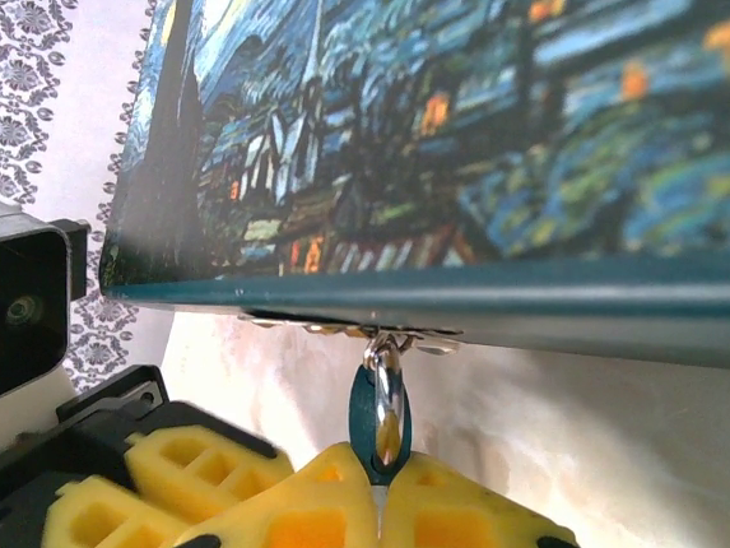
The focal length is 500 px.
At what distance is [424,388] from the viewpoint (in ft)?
0.534

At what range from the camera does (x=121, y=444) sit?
5.19 inches

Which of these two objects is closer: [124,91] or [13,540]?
[13,540]

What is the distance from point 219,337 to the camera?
0.406 m

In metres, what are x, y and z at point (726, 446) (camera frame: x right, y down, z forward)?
(0.064, 0.031, 0.085)

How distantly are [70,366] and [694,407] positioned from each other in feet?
2.258

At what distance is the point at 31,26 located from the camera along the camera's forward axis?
537mm

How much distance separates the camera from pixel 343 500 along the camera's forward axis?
0.072m

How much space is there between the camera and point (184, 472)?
0.125m

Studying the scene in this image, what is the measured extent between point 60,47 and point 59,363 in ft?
1.801

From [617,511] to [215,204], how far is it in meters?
0.102

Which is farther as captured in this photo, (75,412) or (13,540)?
(75,412)

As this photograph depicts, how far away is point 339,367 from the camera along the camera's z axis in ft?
0.712

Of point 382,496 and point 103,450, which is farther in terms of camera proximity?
point 103,450

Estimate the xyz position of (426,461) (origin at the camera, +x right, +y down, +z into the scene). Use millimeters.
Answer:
(10, 32, 84)

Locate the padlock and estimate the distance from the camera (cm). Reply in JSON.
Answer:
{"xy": [381, 419], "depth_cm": 8.6}

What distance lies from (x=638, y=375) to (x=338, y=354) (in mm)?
138

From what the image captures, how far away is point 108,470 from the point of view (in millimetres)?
133
